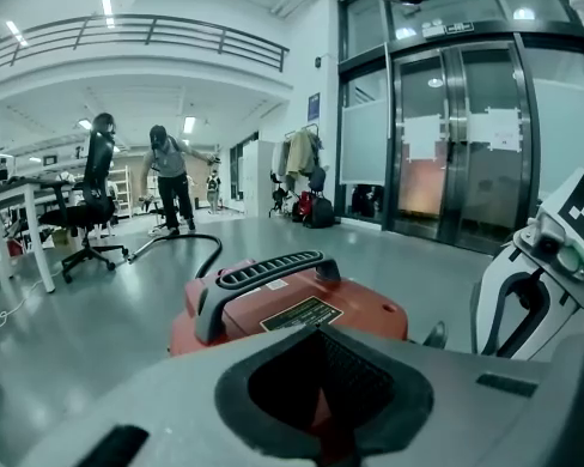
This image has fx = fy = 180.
How far back from the lens is the black hose at (181, 237) in meters? Leave out the unit.

2.06

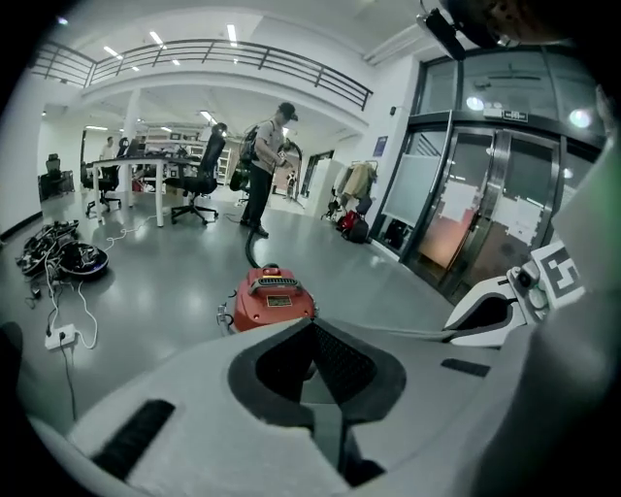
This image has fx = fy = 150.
How far back from the lens is the person at (268, 156) in meters? Leave out the unit.

1.35

